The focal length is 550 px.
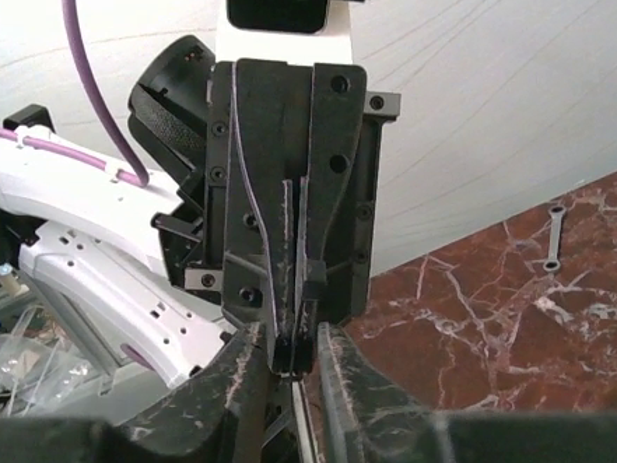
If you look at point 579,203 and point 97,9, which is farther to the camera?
point 579,203

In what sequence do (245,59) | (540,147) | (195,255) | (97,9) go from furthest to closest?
(540,147) → (97,9) → (195,255) → (245,59)

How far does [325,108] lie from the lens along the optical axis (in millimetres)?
208

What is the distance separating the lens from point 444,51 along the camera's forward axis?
0.721m

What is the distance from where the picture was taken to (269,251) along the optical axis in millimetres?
176

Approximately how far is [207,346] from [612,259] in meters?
0.460

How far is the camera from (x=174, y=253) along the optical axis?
35.9 cm

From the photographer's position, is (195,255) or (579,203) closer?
(195,255)

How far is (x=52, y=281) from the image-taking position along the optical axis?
18.74 inches

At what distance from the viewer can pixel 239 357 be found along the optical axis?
114mm

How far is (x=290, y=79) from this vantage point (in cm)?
21.4

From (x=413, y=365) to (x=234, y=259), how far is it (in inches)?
17.18

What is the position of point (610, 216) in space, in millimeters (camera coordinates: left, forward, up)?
(-375, 687, 19)

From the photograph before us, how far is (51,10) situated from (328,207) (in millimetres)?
596

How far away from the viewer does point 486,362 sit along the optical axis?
0.566 meters

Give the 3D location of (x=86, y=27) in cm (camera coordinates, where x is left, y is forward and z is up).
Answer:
(26.3, 65.5, 24.1)

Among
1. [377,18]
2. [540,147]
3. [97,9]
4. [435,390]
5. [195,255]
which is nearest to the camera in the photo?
[195,255]

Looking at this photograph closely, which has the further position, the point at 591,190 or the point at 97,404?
the point at 97,404

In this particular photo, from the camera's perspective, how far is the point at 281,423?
0.562 metres

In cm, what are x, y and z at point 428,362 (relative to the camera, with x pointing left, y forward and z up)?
(-13.2, 60.0, -14.5)

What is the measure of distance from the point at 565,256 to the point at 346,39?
0.525m

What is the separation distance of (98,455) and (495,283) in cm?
67.9

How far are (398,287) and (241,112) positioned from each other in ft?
1.859
